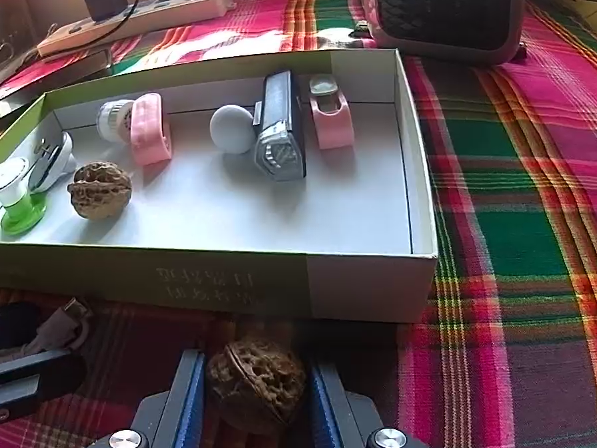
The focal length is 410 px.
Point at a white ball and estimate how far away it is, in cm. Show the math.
Pixel: (230, 125)
Opposite edges: (229, 104), (235, 153)
Size in the image = √((235 − 229)² + (153 − 104)²) = 49 px
Physical size ≈ 2.5 cm
Depth = focal length × physical size ÷ size in the image = 410 × 2.5 ÷ 49 = 20.9 cm
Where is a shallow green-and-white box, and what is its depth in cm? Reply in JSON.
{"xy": [201, 254], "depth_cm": 12.4}
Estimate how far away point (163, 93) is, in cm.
24.4
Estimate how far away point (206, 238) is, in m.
0.178
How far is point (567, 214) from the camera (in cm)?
14.8
